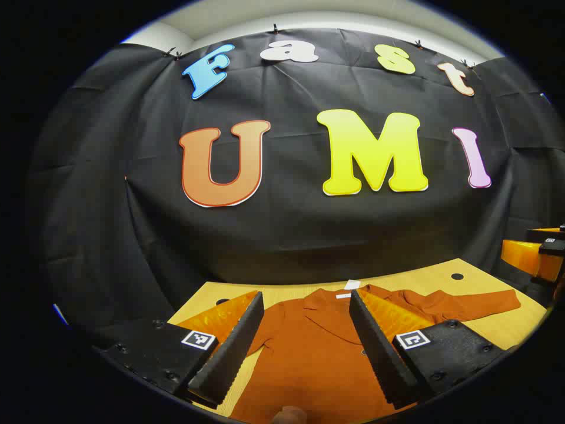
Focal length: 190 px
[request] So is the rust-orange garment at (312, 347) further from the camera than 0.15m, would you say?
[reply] Yep.
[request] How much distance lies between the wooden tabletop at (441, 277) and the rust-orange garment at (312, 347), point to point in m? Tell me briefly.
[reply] 0.497m
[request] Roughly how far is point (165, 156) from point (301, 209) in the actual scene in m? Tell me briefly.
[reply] Approximately 0.540m.
